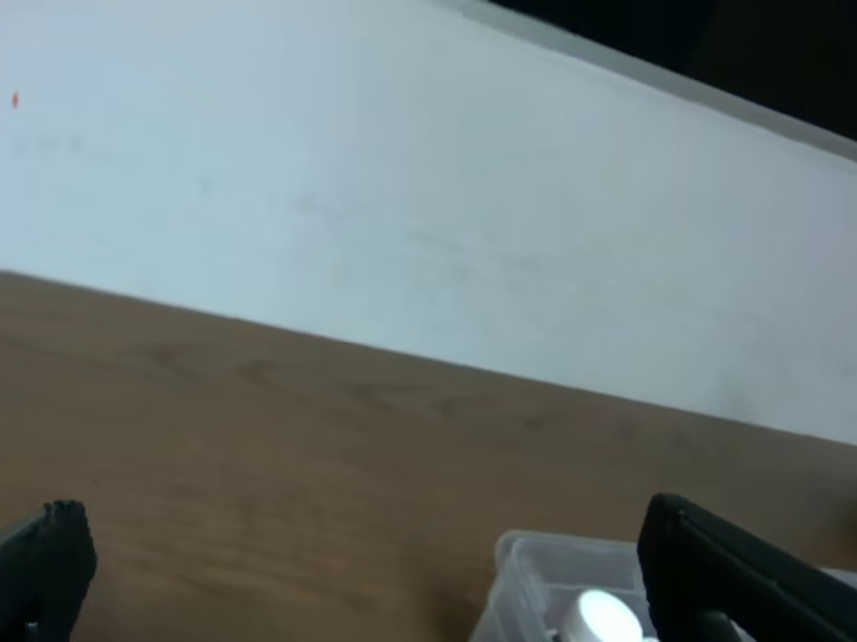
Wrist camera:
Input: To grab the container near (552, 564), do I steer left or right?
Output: Right
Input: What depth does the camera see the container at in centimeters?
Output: 32.2 centimetres
